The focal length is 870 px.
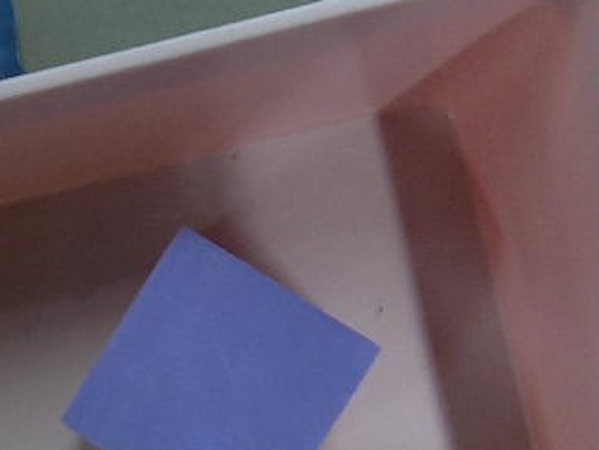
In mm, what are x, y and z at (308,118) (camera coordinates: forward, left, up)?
(274, -3, 33)

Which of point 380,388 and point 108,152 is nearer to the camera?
point 108,152

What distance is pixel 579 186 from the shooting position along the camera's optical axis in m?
0.23

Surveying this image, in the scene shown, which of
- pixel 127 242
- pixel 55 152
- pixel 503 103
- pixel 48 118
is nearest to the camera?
pixel 48 118

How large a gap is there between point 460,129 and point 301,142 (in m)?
0.05

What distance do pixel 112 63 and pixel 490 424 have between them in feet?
0.57

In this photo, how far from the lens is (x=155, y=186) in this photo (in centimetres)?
28.7

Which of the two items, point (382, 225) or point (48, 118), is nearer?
point (48, 118)

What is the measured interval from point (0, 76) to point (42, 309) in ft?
0.26

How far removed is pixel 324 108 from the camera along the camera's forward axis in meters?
0.27

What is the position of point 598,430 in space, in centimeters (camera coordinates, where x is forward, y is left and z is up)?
(24.4, -8.0, -5.5)

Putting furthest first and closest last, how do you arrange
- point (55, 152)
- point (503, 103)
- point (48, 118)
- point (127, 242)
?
point (127, 242)
point (503, 103)
point (55, 152)
point (48, 118)

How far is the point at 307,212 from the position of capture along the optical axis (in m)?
0.29

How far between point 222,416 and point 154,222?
8.5cm

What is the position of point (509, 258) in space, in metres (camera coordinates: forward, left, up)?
(0.281, -0.064, -0.010)

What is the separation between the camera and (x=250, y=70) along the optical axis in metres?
0.21

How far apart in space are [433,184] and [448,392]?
2.67 inches

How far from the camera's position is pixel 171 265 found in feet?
0.74

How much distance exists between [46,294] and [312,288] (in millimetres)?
88

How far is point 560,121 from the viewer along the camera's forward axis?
0.23m

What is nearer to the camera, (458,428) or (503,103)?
(503,103)

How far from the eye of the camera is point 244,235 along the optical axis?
11.33 inches

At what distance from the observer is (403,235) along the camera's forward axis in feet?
0.96
